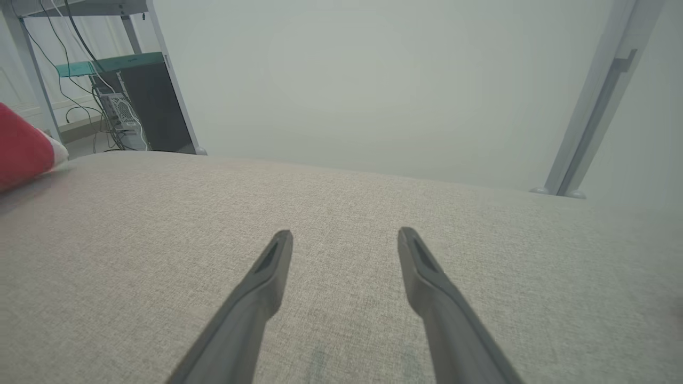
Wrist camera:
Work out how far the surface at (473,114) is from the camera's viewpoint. about 52.8 cm
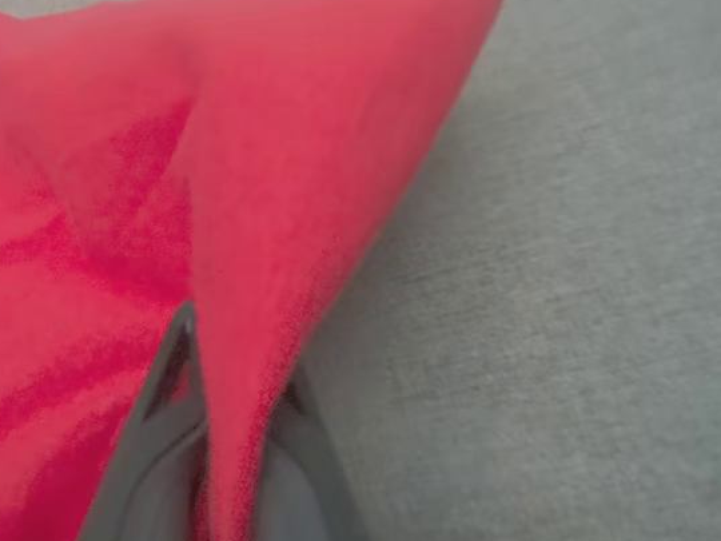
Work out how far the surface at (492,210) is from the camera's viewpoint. about 13.3 cm
